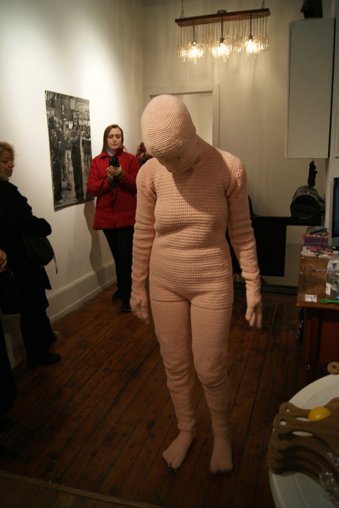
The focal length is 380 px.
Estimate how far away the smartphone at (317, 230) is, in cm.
247.0
